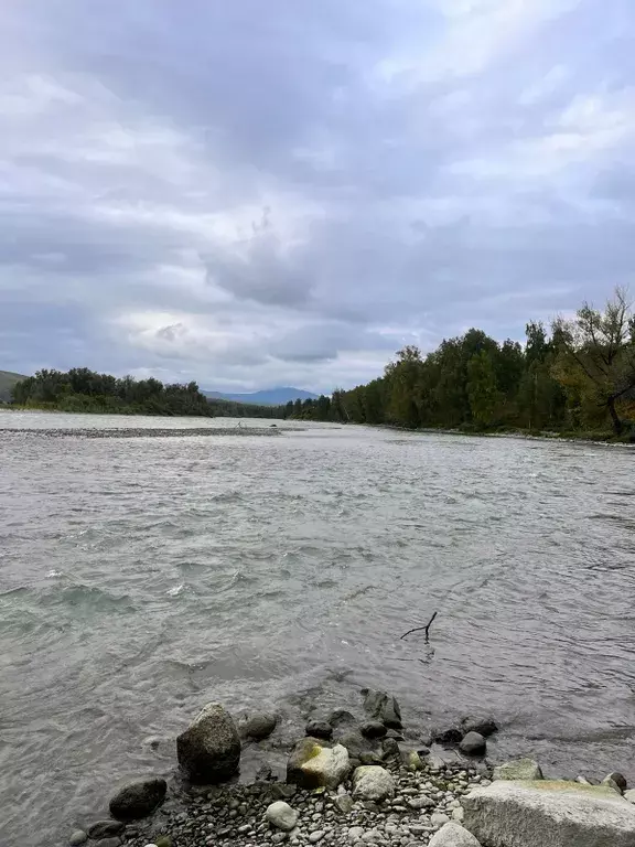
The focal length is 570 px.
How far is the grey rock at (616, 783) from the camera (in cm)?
611.3
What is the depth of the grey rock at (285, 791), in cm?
591.8
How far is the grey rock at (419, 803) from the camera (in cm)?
566.4
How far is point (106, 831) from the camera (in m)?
5.391
